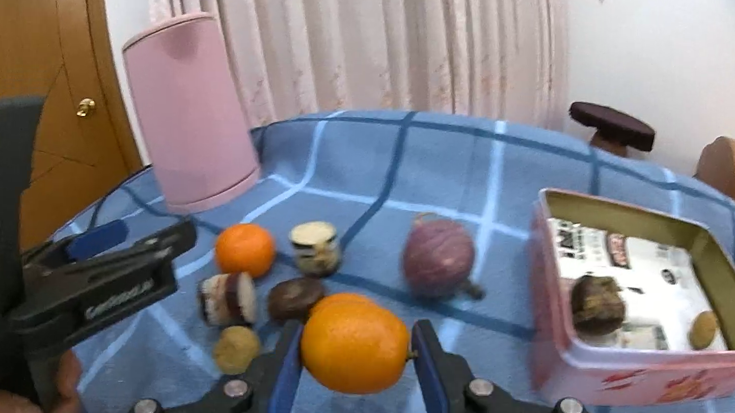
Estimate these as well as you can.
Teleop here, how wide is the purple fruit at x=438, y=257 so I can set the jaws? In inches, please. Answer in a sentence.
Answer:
My estimate is 1.8 inches.
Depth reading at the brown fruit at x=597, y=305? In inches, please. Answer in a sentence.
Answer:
The camera is 5.5 inches from the brown fruit at x=597, y=305.
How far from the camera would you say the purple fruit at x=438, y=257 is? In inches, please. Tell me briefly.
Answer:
6.7 inches from the camera.
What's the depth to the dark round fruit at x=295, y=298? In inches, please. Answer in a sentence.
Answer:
It's roughly 7.0 inches from the lens.
